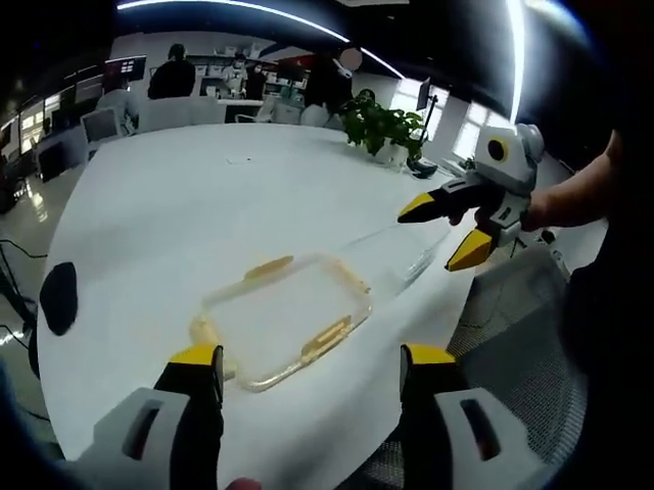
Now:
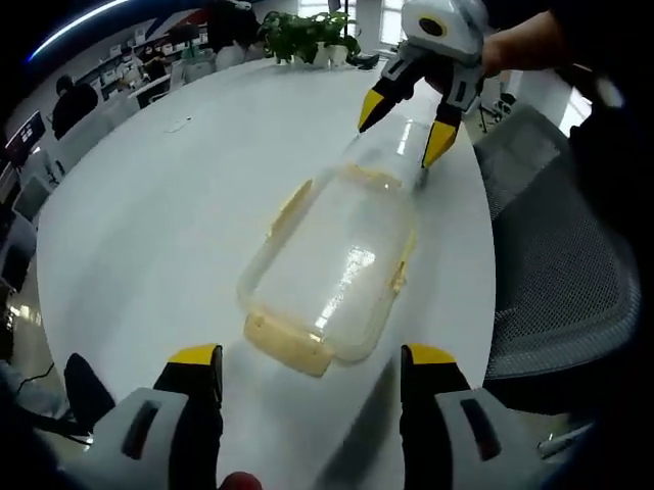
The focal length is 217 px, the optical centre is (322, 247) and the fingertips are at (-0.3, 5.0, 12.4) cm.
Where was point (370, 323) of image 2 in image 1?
[273, 372]
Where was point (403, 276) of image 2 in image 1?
[318, 353]
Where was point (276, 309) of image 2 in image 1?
[216, 324]
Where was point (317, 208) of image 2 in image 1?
[289, 280]
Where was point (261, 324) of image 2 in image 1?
[202, 326]
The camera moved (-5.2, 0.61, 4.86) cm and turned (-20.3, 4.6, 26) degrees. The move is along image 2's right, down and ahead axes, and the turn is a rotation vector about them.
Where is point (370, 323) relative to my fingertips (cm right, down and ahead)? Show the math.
In image 1: (273, 372)
Lens distortion: large, but it has little effect on this depth
With the camera's turn undone = (273, 372) rotated by (20.3, -4.6, -26) degrees = (300, 298)
Shift in x = 300 - 370 = -70 px
Pixels from centre = 300 - 322 = -22 px
Depth = (focal length * move right - pixels from centre * move ahead) / shift = (217 * (-5.2) - (-22) * 4.86) / (-70) = (-1128.4 - (-106.92)) / (-70) = -1021.48 / (-70) = 14.6 cm
Right of the camera ~ 3.4 cm
Down from the camera ~ 5.4 cm
From the fingertips = (right, down, depth) - fingertips = (3.4, 5.4, 14.6) - (-0.3, 5.0, 12.4) = (3.7, 0.4, 2.2) cm
Is that point where the fingertips would close? no
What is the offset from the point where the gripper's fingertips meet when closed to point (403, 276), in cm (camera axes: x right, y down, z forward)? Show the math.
In image 1: (318, 353)
Lens distortion: small
With the camera's turn undone = (318, 353) rotated by (20.3, -4.6, -26) degrees = (328, 267)
Shift in x = 328 - 403 = -75 px
Pixels from centre = 328 - 322 = 6 px
Depth = (focal length * move right - pixels from centre * move ahead) / shift = (217 * (-5.2) - 6 * 4.86) / (-75) = (-1128.4 - 29.16) / (-75) = -1157.56 / (-75) = 15.4 cm
Right of the camera ~ 6.1 cm
Down from the camera ~ 2.2 cm
From the fingertips = (right, down, depth) - fingertips = (6.1, 2.2, 15.4) - (-0.3, 5.0, 12.4) = (6.4, -2.8, 3.0) cm
Is that point where the fingertips would close? no
